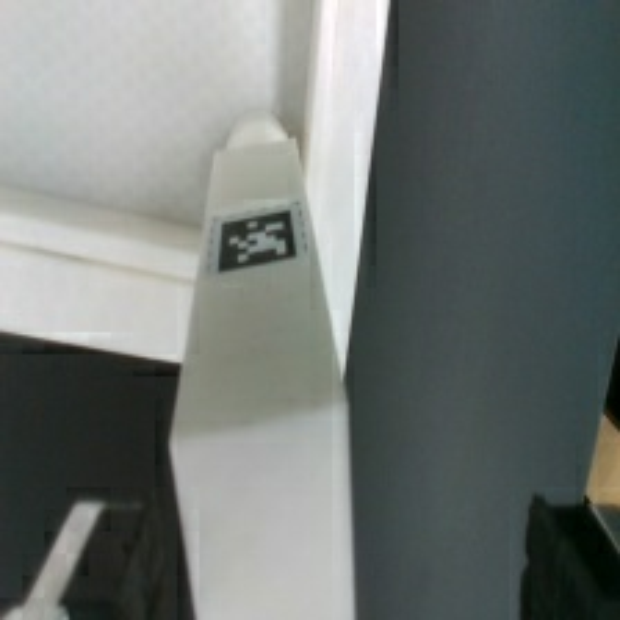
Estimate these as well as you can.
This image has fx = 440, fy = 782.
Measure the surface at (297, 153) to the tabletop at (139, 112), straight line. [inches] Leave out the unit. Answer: 3.3
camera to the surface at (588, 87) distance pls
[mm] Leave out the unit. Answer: 224
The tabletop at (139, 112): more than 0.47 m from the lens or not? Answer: no
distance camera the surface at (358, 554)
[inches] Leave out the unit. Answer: 10.0
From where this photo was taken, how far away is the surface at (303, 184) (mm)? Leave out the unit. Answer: 136
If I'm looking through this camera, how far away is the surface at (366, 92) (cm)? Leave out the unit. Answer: 18.2
